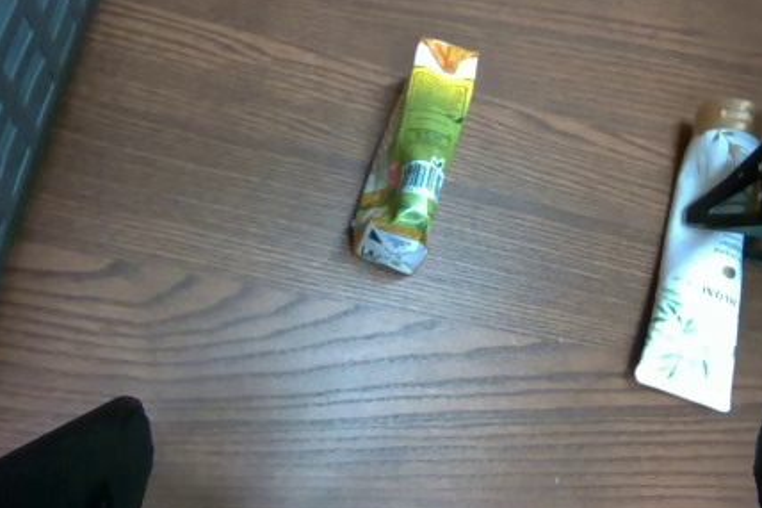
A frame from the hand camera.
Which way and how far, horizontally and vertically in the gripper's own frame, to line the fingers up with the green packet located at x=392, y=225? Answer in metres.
Left: 0.027 m, then down: 0.064 m
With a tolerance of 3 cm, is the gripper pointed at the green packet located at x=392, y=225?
No
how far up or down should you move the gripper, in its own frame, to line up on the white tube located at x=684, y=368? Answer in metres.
Down: 0.173 m
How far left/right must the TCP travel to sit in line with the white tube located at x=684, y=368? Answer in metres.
Right: 0.155 m
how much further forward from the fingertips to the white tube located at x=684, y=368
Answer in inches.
8.8 in
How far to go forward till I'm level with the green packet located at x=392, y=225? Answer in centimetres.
20.7 cm
